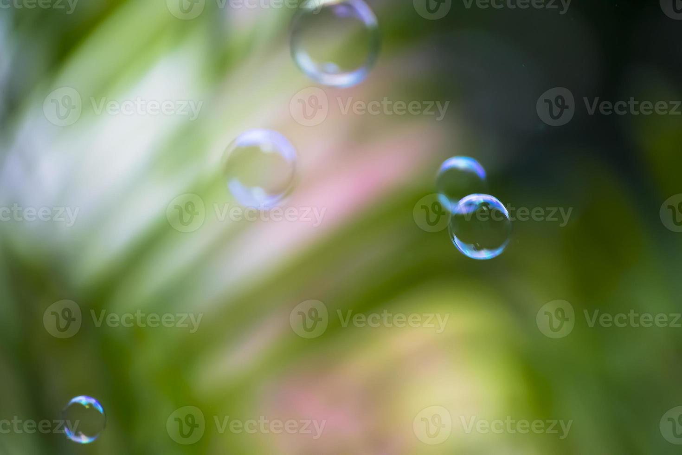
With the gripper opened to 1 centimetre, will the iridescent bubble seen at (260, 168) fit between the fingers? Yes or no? No
